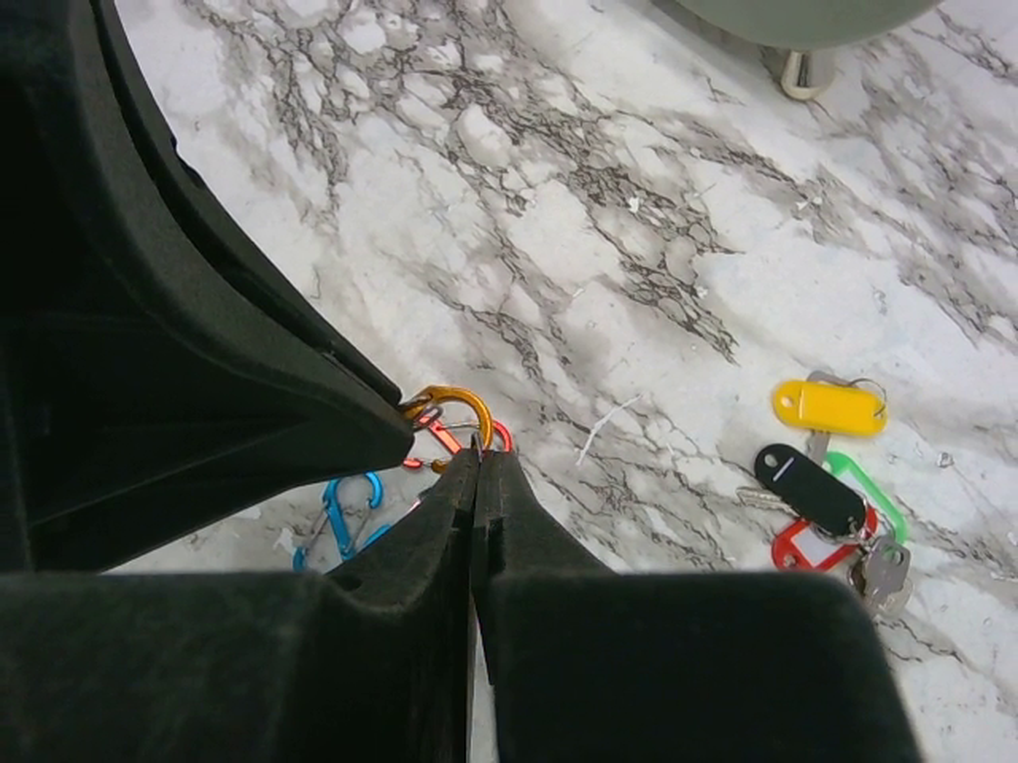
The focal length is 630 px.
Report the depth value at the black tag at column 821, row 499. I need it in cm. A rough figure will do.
26 centimetres
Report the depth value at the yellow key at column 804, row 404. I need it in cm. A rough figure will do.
28 centimetres
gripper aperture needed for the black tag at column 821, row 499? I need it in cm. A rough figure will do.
2 centimetres
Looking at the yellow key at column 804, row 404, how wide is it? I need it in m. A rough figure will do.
0.02 metres
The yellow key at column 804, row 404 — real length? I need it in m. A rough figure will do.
0.05 metres
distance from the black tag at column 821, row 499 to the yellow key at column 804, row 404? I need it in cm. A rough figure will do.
4 centimetres
